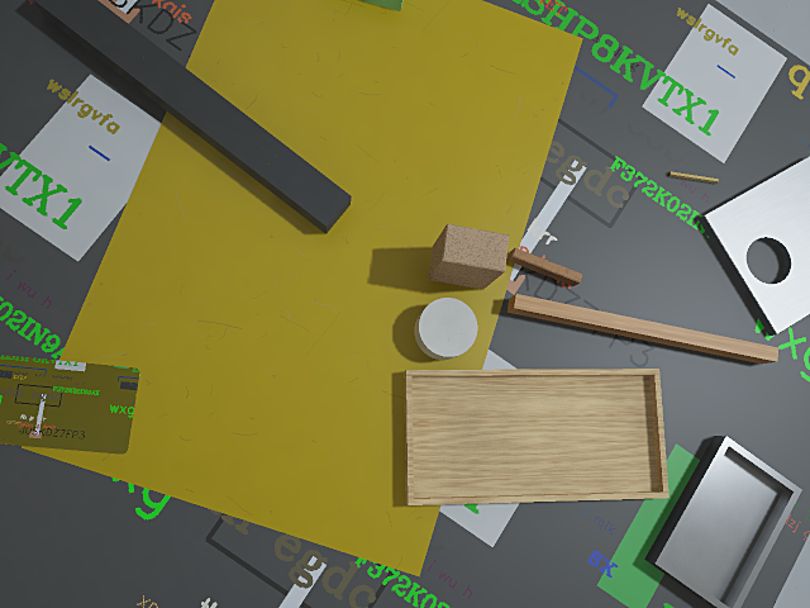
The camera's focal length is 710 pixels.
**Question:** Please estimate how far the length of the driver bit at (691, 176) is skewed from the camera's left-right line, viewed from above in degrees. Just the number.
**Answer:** 6

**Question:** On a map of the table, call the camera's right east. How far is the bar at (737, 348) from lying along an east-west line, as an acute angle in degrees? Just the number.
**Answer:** 10

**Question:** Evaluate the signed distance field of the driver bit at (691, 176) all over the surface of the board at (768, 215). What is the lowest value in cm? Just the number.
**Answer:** 1.6

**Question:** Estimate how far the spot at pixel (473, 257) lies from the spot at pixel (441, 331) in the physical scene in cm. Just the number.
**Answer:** 5.6

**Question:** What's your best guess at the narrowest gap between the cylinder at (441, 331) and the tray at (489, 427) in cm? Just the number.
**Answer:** 0.8

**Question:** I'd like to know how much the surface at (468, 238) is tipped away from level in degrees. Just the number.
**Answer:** 0

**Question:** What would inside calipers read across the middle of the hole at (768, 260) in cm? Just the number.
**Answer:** 3.5

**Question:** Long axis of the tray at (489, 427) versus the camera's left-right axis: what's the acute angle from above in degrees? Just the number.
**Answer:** 1

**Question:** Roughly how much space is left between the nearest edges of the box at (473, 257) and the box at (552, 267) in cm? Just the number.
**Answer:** 1.4

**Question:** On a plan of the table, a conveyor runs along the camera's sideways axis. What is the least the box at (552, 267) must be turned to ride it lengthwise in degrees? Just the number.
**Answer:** 20

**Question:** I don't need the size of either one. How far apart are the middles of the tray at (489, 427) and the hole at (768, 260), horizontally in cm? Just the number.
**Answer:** 21.5

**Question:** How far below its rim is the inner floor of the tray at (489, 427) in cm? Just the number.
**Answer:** 0.8

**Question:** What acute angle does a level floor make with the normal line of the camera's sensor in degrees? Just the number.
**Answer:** 78

